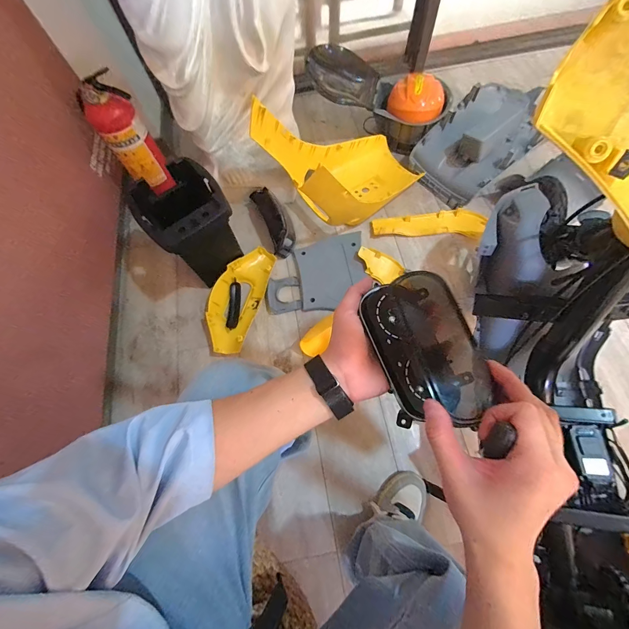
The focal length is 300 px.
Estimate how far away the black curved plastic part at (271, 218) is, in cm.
106.2
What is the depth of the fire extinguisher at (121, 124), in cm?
93.4
